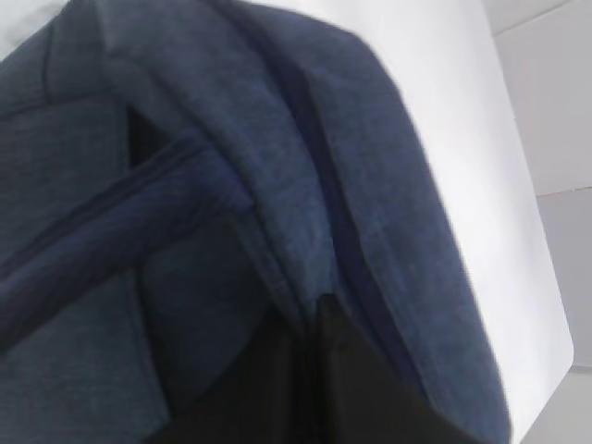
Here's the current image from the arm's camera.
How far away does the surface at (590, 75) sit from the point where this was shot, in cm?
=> About 87.1 cm.
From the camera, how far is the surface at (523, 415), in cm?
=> About 55.1 cm.
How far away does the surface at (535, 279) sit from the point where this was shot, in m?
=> About 0.633 m.
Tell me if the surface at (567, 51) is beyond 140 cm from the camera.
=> No.
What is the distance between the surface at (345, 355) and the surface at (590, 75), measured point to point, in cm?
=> About 99.7 cm.
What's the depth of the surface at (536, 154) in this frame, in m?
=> About 0.950 m.
